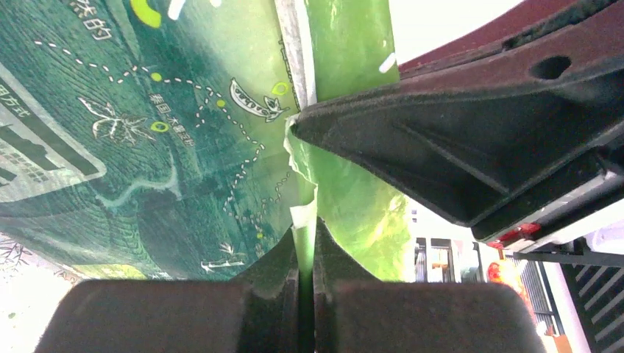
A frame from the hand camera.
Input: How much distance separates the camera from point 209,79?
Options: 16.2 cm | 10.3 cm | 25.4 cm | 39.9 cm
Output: 10.3 cm
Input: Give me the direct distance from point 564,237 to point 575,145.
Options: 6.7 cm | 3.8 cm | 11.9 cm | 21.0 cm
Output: 3.8 cm
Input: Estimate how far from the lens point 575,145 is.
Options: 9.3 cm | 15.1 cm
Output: 9.3 cm
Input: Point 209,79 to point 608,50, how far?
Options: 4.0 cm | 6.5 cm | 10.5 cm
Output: 10.5 cm
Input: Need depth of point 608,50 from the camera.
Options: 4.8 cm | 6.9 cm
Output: 6.9 cm
